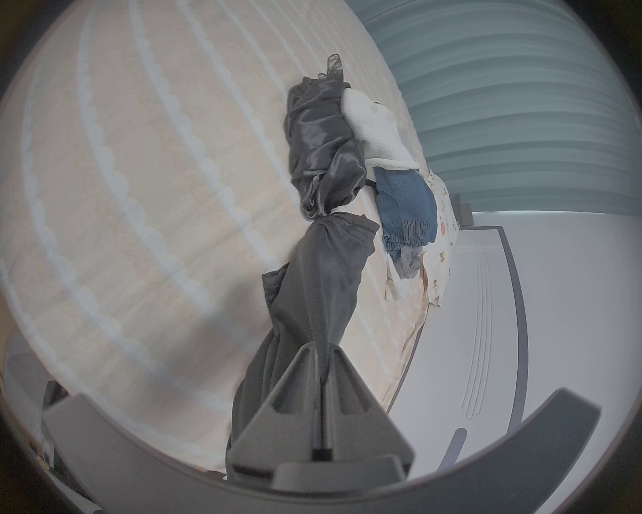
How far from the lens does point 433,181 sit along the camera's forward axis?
81.2 cm

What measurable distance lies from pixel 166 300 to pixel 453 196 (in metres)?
1.753

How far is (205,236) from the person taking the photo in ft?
0.456

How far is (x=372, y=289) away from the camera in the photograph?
352mm

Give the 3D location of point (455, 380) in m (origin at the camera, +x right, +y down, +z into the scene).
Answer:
(0.438, 0.401, 0.396)

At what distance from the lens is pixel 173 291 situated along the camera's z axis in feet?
0.389

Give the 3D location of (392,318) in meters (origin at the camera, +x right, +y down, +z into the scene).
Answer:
(0.195, 0.166, 0.437)

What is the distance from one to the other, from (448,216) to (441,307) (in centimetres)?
51.0

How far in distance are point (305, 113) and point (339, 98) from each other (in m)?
0.077

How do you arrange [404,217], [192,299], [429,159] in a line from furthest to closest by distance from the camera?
[429,159] → [404,217] → [192,299]

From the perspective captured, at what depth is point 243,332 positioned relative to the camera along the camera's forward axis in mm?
163

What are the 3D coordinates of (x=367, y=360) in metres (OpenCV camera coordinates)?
(0.107, 0.235, 0.350)

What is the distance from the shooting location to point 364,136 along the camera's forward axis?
0.224 m

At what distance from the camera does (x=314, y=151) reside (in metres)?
0.187

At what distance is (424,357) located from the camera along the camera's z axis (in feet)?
1.695

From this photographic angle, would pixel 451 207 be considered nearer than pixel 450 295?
No

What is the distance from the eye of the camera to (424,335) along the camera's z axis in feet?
1.907

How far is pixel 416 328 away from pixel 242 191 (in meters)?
0.714

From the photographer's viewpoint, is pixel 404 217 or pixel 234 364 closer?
pixel 234 364

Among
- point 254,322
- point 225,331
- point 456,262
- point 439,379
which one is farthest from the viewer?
point 456,262

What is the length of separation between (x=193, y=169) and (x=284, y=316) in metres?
0.169

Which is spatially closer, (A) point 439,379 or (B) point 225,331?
(B) point 225,331
